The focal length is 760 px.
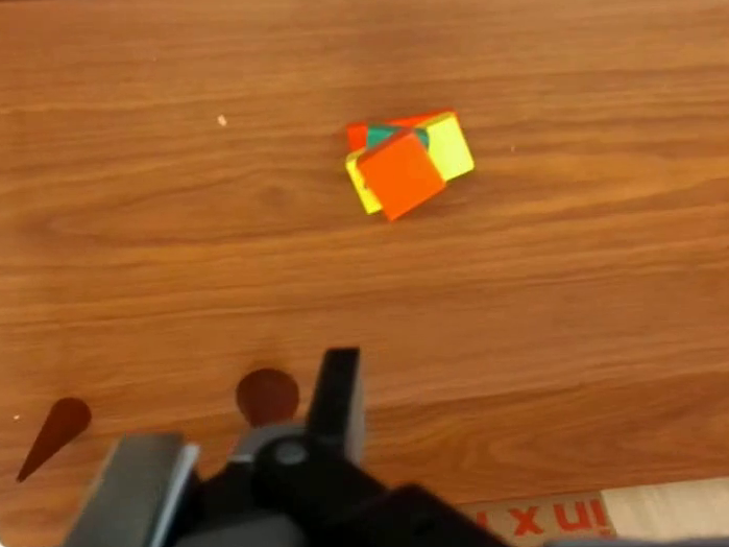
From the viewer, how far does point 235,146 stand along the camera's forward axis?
0.442 meters

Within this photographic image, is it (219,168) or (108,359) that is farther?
(108,359)

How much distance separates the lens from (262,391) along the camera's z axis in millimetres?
467

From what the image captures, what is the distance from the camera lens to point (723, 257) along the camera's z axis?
0.445 meters

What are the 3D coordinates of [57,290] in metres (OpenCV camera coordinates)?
(-0.178, 0.010, 0.471)

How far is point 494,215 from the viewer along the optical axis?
0.446 meters

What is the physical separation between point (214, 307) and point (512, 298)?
18.0cm

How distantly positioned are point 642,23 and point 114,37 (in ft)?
0.940

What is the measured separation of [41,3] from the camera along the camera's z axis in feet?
1.402

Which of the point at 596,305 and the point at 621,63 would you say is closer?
the point at 621,63

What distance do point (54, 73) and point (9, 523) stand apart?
0.286 m

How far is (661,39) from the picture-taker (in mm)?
412

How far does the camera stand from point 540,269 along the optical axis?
1.489ft

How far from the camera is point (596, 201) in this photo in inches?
17.33

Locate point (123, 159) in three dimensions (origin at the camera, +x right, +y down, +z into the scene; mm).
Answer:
(-133, -64, 447)

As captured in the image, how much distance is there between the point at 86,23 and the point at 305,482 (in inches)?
15.16

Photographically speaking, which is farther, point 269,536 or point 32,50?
point 32,50
